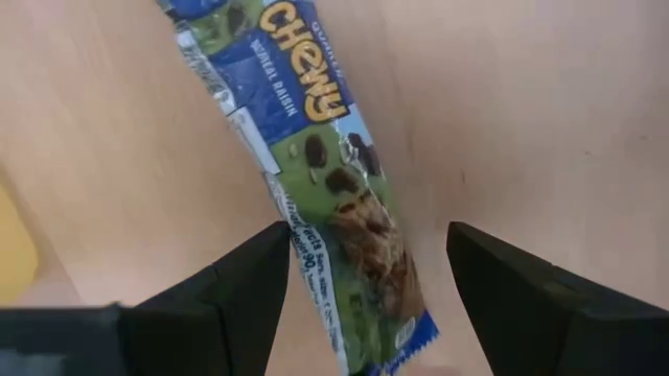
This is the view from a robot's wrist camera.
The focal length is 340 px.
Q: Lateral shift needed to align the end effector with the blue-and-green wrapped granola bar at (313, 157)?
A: 1.6 centimeters left, roughly.
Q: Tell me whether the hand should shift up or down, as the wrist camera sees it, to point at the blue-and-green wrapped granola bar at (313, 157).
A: Up, toward the blue-and-green wrapped granola bar at (313, 157).
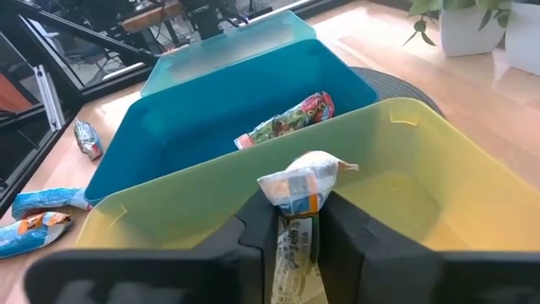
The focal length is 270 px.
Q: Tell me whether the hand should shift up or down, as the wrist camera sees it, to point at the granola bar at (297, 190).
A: Up, toward the granola bar at (297, 190).
